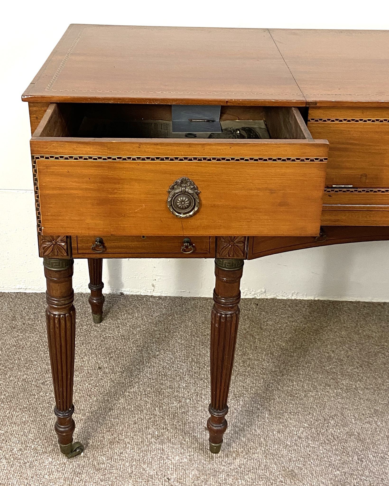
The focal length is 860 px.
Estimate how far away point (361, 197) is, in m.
2.00
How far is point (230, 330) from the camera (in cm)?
208.1
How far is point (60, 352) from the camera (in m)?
2.10
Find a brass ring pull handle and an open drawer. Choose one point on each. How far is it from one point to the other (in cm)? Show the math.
Brass ring pull handle: at (183, 198), depth ~ 173.9 cm
Open drawer: at (176, 176), depth ~ 172.9 cm
Gap across the image ~ 4.6 cm
Depth gap = 173.9 - 172.9 = 1.0 cm
Total distance = sqrt(gap across the image**2 + depth gap**2) = sqrt(4.6**2 + 1.0**2) = 4.7 cm
